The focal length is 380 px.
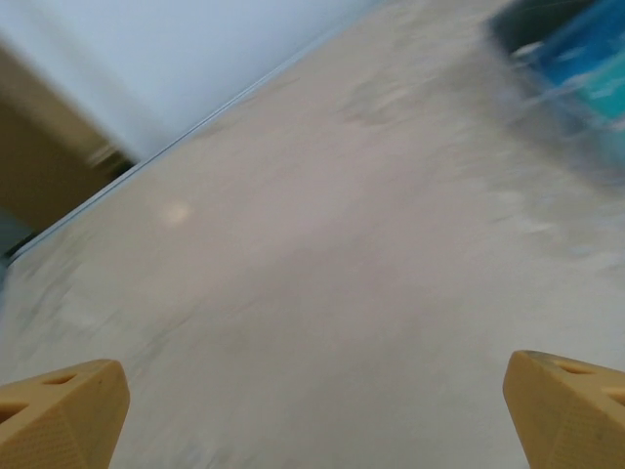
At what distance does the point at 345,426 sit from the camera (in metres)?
0.221

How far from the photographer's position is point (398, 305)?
0.247m

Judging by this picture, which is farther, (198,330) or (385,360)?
(198,330)

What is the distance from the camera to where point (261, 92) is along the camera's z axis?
466 millimetres

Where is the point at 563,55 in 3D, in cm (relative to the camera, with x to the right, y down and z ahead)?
(15.4, -10.6, 22.7)

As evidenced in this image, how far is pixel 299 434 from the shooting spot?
230 millimetres

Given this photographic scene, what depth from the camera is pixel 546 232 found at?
0.233m

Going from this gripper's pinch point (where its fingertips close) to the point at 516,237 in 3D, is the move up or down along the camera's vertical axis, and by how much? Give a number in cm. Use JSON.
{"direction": "up", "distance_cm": 3.1}

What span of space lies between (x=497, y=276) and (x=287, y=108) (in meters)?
0.287

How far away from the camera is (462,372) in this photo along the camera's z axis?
211mm

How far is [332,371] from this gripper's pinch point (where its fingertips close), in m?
0.159

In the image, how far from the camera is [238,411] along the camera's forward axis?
0.833ft

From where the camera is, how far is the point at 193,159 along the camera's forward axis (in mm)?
448

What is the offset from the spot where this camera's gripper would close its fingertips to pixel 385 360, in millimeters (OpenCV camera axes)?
(46, 44, 138)

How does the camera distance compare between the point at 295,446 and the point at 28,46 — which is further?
the point at 28,46

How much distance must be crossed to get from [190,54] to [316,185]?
31.4 cm

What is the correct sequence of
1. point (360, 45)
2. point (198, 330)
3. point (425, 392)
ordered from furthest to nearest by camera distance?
point (360, 45)
point (198, 330)
point (425, 392)

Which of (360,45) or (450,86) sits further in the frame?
(360,45)

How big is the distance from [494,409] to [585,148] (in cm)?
18.0

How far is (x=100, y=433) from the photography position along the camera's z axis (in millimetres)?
84

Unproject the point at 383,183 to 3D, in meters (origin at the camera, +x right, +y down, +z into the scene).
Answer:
(0.060, -0.039, 0.307)

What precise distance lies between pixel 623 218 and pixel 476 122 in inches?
4.90

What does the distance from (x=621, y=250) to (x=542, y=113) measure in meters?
0.120

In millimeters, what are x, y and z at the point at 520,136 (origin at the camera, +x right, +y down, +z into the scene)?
(156, -70, 277)

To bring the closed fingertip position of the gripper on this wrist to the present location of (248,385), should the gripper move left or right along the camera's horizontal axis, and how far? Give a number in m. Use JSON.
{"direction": "left", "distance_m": 0.042}

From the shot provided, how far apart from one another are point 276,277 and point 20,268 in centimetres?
39.3

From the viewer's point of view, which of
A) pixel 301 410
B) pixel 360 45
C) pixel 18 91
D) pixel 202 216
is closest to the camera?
pixel 301 410
